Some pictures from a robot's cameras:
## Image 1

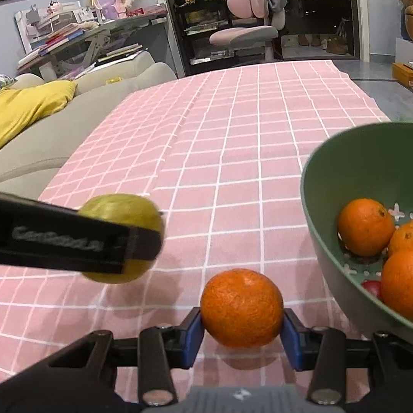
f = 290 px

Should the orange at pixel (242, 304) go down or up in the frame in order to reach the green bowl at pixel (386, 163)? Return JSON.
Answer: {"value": "up"}
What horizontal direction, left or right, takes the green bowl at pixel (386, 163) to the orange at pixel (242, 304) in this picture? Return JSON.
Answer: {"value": "left"}
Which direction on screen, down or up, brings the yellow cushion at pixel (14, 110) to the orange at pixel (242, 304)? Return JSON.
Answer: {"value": "down"}
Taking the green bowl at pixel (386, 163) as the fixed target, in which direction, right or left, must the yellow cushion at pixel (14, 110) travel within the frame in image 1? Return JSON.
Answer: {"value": "right"}
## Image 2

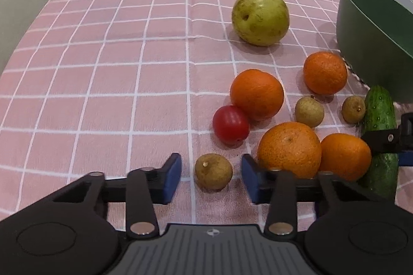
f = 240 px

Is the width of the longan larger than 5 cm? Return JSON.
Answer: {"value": false}
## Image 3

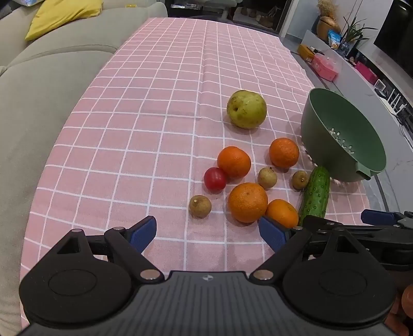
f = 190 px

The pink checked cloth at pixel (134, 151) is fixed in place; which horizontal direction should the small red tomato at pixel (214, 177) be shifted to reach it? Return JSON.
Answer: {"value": "left"}
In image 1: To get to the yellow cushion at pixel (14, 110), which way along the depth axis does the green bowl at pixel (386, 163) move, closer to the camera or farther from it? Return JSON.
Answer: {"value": "farther"}
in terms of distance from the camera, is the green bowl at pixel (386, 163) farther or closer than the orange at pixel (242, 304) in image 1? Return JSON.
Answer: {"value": "farther"}
